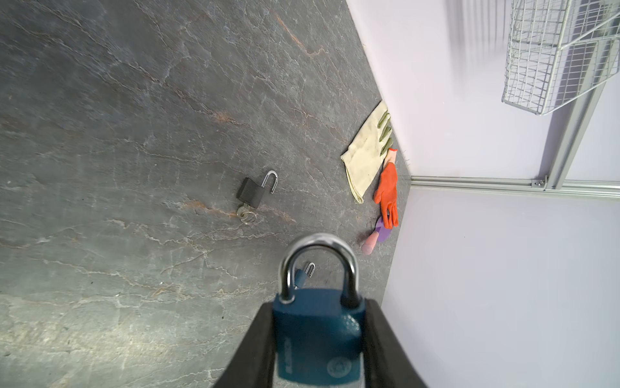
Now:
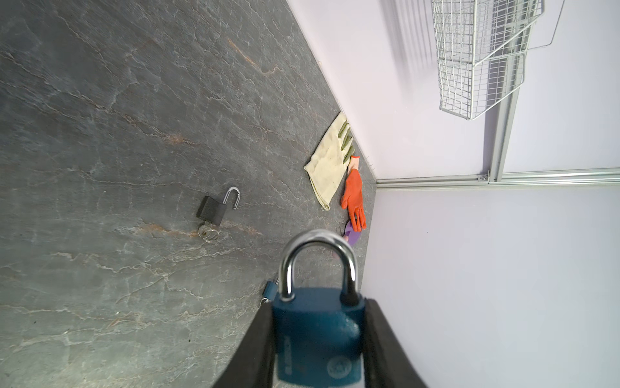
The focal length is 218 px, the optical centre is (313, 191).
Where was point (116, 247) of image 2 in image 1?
[162, 219]
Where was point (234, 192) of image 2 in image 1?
[273, 176]
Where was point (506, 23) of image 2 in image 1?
[602, 0]
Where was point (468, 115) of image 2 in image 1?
[539, 110]
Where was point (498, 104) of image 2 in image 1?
[577, 98]
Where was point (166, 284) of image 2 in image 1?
[205, 260]
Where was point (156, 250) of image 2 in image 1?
[197, 226]
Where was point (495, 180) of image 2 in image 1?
[553, 188]
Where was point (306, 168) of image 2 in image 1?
[343, 157]
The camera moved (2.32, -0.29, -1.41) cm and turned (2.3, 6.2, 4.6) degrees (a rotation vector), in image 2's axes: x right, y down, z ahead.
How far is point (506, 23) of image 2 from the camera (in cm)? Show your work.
Match in image 1: (602, 0)
Lens distortion: small, but non-square pixels can throw off triangulation
Depth ≈ 39.1 cm
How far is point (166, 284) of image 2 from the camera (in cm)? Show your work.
Match in image 1: (205, 260)
Lens distortion: small
With the camera's turn undone = (205, 260) rotated by (-2.3, -6.2, -4.6) degrees = (179, 285)
Shift in x = 179 - 166 = 13 px
Pixels from centre = 179 - 313 = -134 px
Depth = (focal length * move right - pixels from centre * move ahead) / shift = (218 * 2.32 - (-134) * (-1.41)) / 13 = (505.76 - 188.94) / 13 = 316.82 / 13 = 24.4 cm
